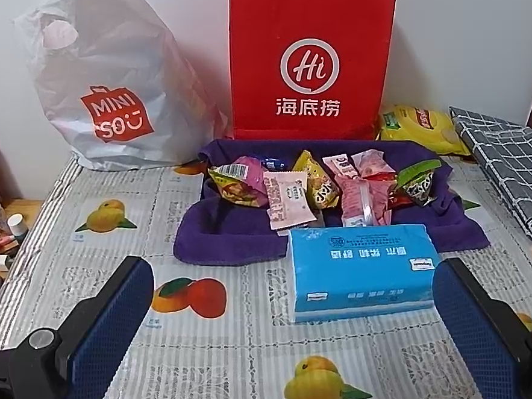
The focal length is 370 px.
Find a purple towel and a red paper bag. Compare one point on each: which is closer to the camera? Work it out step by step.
Purple towel: pixel (210, 225), depth ≈ 43.8 cm
Red paper bag: pixel (307, 43), depth ≈ 50.3 cm
Depths: 43.8 < 50.3
Closer: purple towel
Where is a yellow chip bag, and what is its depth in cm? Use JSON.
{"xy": [321, 190], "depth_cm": 46.8}
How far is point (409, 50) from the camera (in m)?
0.649
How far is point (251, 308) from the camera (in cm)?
36.4
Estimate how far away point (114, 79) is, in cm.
43.8
